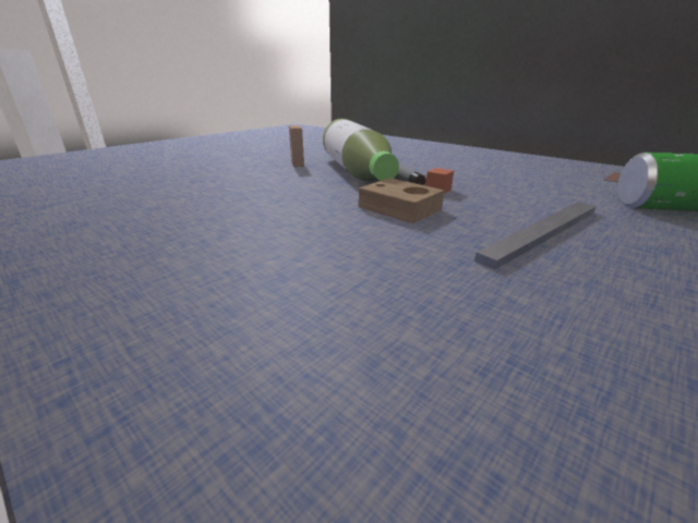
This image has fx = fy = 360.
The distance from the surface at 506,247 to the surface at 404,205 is 10 centimetres.
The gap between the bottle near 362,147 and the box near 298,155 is 3 centimetres.
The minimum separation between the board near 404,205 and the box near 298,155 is 18 centimetres.
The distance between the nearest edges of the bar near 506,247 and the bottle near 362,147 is 15 centimetres.
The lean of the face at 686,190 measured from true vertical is 1°.
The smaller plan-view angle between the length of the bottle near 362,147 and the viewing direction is 16°.
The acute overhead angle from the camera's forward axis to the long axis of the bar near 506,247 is 51°.
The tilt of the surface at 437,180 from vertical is 0°.
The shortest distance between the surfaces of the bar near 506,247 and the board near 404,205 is 8 centimetres.
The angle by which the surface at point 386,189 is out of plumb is 87°.
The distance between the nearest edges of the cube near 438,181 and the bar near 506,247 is 11 centimetres.
